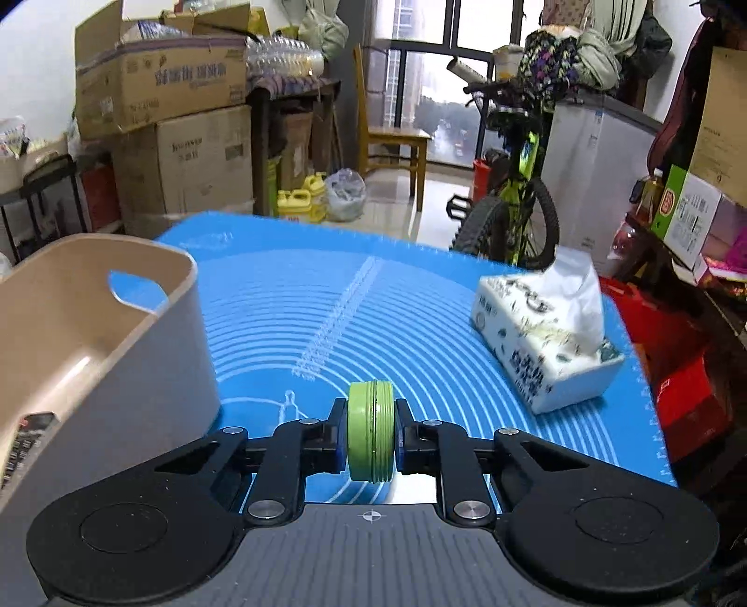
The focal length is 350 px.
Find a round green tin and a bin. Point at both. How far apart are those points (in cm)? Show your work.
Round green tin: pixel (371, 430), depth ≈ 11.7 cm
Bin: pixel (94, 336), depth ≈ 25.5 cm
Gap in the image plane ≈ 26.7 cm
Depth gap = 25.5 - 11.7 = 13.8 cm
Total distance = √(gap in the image plane² + depth gap²) = √(26.7² + 13.8²) = 30.1 cm
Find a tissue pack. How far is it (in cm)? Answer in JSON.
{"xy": [542, 346], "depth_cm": 24.5}
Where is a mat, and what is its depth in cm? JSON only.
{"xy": [374, 318], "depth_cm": 34.3}
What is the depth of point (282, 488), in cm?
6.4
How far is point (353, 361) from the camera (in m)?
0.295
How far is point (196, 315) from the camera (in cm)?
17.8
